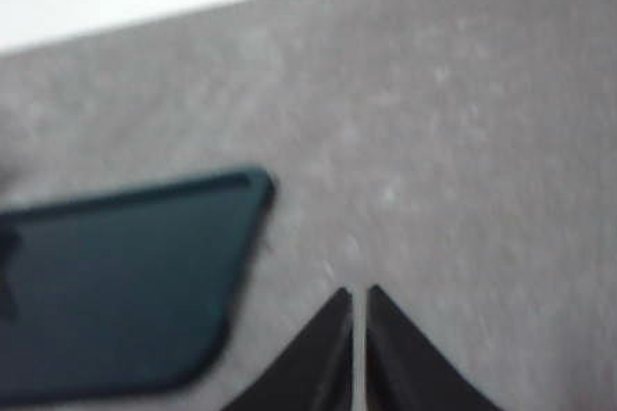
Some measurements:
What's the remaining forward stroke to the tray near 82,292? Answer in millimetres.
200 millimetres

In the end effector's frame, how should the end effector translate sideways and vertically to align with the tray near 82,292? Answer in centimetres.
Left: 15.5 centimetres; down: 12.7 centimetres

